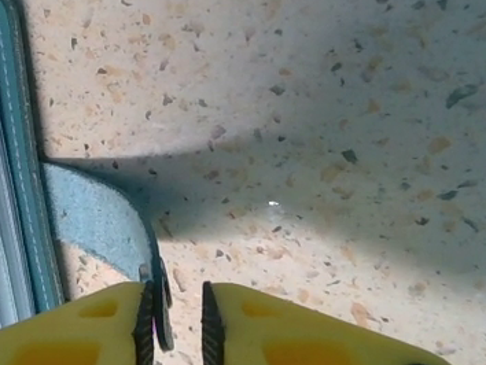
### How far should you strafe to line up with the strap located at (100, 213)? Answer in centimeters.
1.8 to the left

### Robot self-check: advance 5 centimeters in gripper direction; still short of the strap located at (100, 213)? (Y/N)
N

